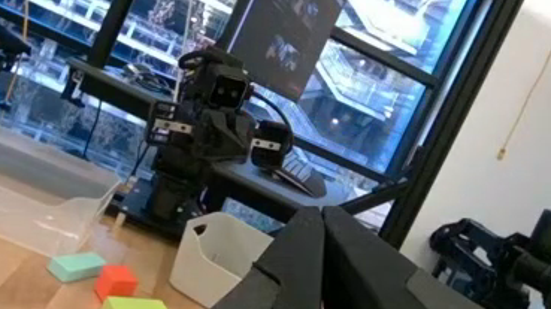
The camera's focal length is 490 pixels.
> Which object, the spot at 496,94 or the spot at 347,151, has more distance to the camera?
spot at 347,151
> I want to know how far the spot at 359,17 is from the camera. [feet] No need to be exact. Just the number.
12
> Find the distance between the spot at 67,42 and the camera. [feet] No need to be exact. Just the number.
11
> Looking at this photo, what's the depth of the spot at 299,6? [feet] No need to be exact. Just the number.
4
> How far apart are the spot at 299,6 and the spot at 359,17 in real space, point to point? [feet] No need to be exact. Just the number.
8
